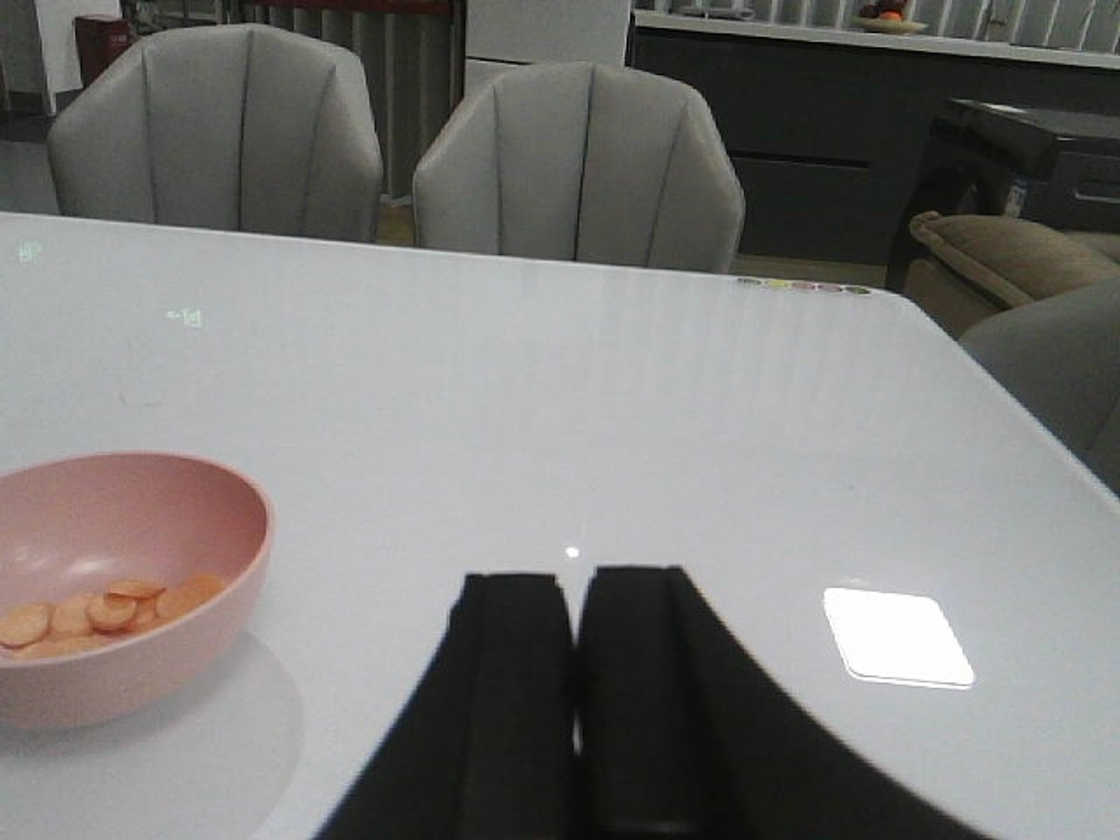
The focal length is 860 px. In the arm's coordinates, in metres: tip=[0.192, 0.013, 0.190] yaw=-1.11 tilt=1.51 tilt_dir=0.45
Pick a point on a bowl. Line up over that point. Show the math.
Bowl: pixel (91, 524)
Spot straight below the gripper: (577, 635)
Gap right in the picture: about -0.201 m
Gap up in the picture: about 0.228 m
Picture right, in the arm's axes = (cos(yaw), sin(yaw)) = (cos(-1.11), sin(-1.11)) = (0.445, -0.896)
Picture up, in the arm's axes = (-sin(yaw), cos(yaw)) = (0.896, 0.445)
Move = gap right * picture right + gap up * picture up = -0.201 * (0.445, -0.896) + 0.228 * (0.896, 0.445) = (0.115, 0.282) m
Target = tip + move = (0.192, 0.013) + (0.115, 0.282) = (0.307, 0.295) m
Distance to move = sqrt(0.115^2 + 0.282^2) = 0.305 m
Lined up before moving (within 0.02 m)? 0.305 >= 0.02, so no
